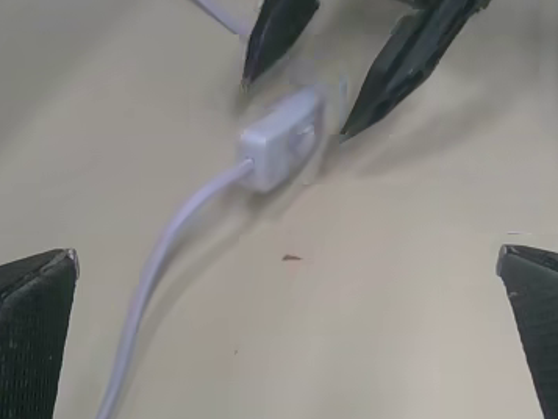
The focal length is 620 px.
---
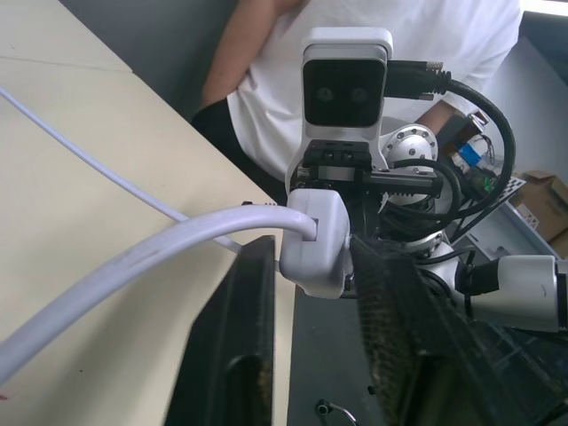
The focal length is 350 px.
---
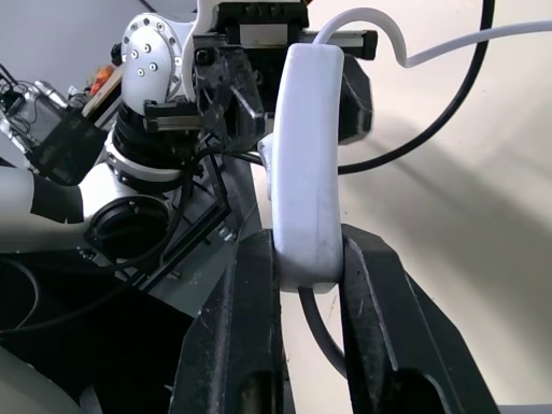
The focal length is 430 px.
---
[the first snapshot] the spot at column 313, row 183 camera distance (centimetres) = 26.9
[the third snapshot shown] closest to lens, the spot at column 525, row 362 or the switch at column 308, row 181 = switch at column 308, row 181
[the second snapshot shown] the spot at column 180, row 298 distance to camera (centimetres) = 27.1
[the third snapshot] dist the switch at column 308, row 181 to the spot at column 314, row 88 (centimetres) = 2.4
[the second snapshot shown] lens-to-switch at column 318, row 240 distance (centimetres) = 9.8
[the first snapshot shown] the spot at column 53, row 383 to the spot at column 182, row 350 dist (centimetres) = 12.9
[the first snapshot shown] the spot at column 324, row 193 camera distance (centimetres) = 26.7
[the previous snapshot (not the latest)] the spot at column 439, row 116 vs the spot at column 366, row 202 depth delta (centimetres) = 56.6
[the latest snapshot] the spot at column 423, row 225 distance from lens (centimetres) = 26.6
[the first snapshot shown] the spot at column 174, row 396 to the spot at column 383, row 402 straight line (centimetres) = 7.0
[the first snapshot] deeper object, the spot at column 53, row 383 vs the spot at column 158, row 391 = spot at column 158, row 391
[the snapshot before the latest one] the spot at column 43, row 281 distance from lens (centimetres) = 20.6
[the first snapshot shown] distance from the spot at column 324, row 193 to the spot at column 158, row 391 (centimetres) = 11.0
